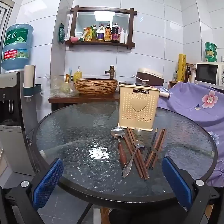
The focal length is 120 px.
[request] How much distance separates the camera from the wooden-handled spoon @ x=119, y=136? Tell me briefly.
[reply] Looks like 37.5 cm.
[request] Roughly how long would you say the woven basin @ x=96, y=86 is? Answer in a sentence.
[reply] It's 36.0 cm long.
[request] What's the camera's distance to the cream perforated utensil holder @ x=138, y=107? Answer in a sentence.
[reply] The depth is 41.6 cm.
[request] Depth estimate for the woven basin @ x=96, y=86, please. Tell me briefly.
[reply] Depth: 93.6 cm.
